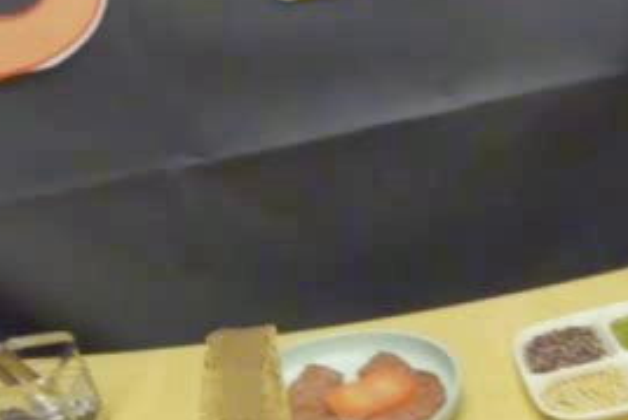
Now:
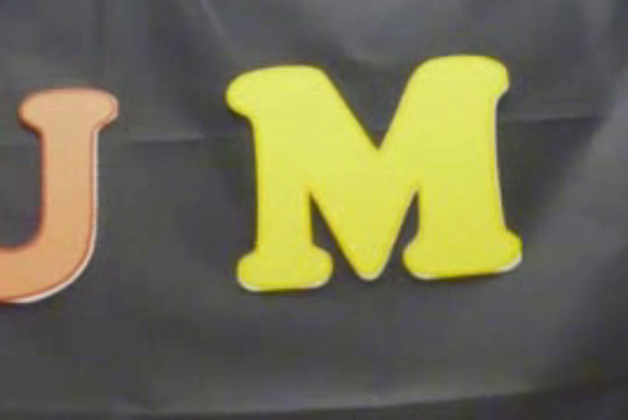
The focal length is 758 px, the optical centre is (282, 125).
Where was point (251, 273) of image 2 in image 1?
out of view
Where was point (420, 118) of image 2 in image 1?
out of view
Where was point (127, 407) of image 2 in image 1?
[184, 158]
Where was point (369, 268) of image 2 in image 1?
out of view
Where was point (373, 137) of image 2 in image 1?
out of view
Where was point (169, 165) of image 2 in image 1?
out of view
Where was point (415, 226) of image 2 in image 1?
out of view
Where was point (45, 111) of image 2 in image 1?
out of view
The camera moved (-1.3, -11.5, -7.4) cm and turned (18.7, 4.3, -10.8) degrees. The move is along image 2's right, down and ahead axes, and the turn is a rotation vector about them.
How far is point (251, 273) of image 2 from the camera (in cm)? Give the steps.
In image 1: out of view, so can't triangulate
Depth by eye ≈ 91.0 cm
